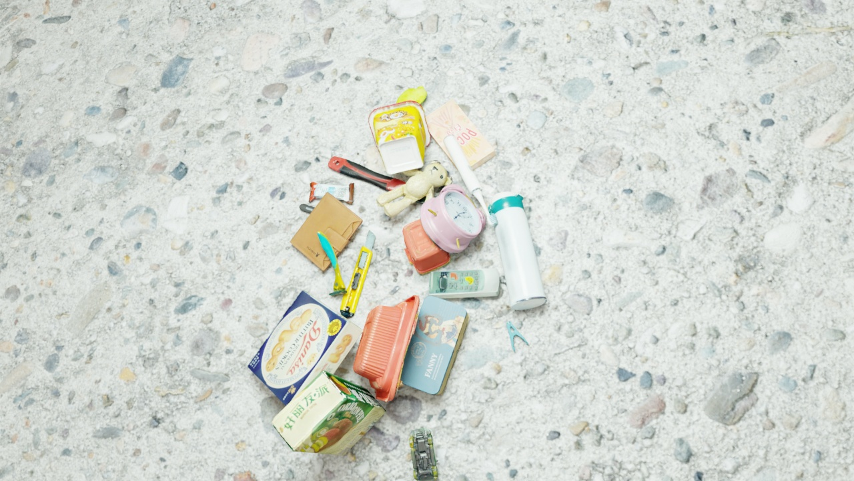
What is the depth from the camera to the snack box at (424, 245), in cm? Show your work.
Opposite edges: (405, 225), (438, 268)
Physical span parallel to the image plane ≈ 10.5 cm
Apparent span = √((438 - 405)² + (268 - 225)²) = 54 px
Focal length ≈ 610 px
Distance = focal length × physical span / apparent span = 610 × 10.5 / 54 = 118.6 cm
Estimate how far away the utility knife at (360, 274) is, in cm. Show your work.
Opposite edges: (372, 231), (345, 317)
Physical span parallel to the image plane ≈ 17.8 cm
Apparent span = √((372 - 345)² + (317 - 231)²) = 90 px
Distance = focal length × physical span / apparent span = 610 × 17.8 / 90 = 120.6 cm
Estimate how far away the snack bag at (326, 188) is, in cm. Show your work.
Opposite edges: (310, 191), (353, 193)
Physical span parallel to the image plane ≈ 9.2 cm
Apparent span = √((353 - 310)² + (193 - 191)²) = 43 px
Distance = focal length × physical span / apparent span = 610 × 9.2 / 43 = 130.5 cm
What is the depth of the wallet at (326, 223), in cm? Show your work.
Opposite edges: (346, 205), (307, 258)
Physical span parallel to the image plane ≈ 13.3 cm
Apparent span = √((346 - 307)² + (258 - 205)²) = 66 px
Distance = focal length × physical span / apparent span = 610 × 13.3 / 66 = 122.9 cm
